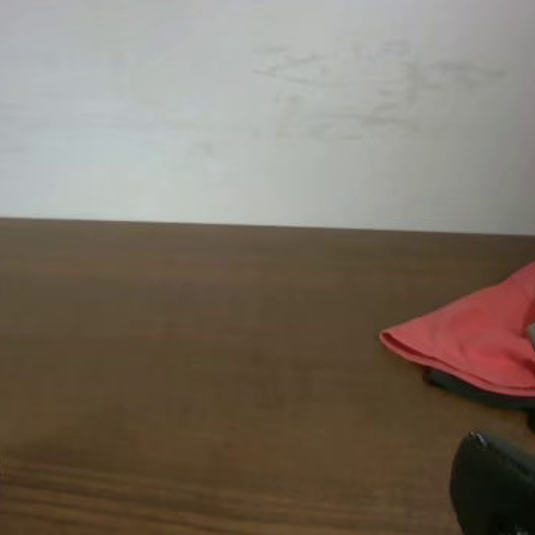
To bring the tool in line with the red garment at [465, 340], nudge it right.
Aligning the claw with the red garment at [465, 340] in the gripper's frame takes 19.4 cm right and 14.4 cm down.
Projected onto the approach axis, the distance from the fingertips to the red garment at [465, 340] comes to 26.9 cm.
